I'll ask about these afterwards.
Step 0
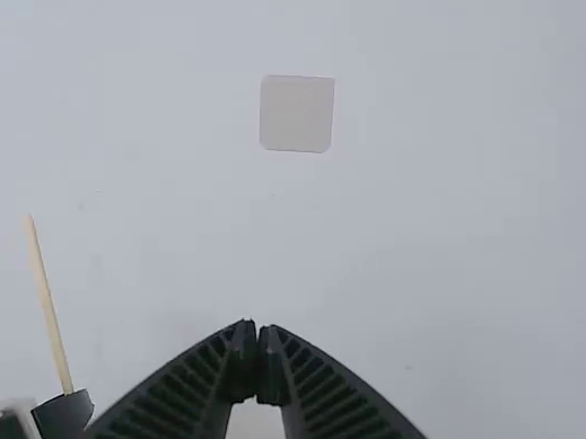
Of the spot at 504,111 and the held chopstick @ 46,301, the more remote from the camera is the held chopstick @ 46,301.
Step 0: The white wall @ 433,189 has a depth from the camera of 0.409 metres.
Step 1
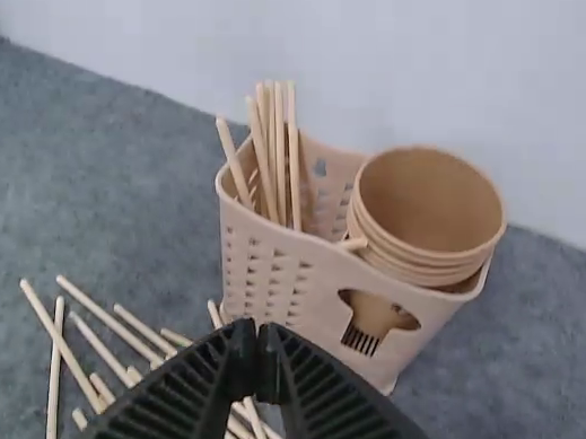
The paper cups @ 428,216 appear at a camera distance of 0.306 metres.
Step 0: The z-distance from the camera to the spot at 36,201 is 0.425 metres.
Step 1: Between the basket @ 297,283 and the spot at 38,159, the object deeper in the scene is the spot at 38,159.
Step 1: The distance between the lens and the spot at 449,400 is 0.378 metres.
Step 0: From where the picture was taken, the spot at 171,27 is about 0.380 metres away.
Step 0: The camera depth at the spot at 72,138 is 0.408 metres.
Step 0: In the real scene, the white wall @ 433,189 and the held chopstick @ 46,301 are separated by 0.348 metres, point to point.
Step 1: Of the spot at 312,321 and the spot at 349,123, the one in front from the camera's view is the spot at 312,321.
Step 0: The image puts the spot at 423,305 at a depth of 0.440 metres.
